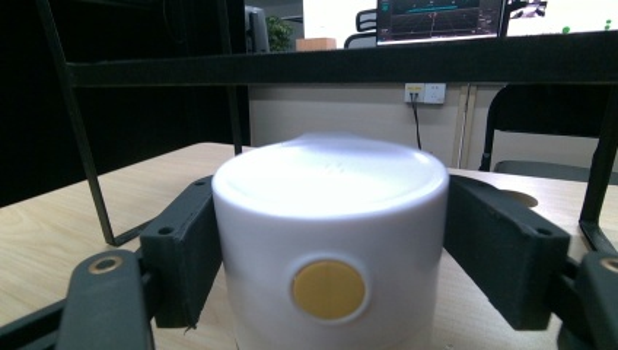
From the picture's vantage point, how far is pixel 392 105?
5.233 ft

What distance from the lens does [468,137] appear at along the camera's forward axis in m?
1.49

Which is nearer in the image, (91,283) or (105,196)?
(91,283)

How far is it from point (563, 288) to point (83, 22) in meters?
1.54

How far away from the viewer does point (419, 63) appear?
135 millimetres

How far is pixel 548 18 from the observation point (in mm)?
1442

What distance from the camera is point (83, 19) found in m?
1.17

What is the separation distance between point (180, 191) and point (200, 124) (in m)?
1.33

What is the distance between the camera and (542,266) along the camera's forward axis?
6.4 centimetres

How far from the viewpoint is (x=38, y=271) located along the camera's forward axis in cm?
26.8

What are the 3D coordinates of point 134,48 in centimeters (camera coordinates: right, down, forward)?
(-75.6, -54.5, 136.7)

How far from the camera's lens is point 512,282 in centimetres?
6.9

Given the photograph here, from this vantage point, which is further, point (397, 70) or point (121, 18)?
point (121, 18)

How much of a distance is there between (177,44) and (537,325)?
1.71 meters

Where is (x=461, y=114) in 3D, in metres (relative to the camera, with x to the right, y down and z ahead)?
(0.710, -0.280, 1.473)

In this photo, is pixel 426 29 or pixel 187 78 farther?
pixel 426 29

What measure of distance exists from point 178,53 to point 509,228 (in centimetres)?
169.5
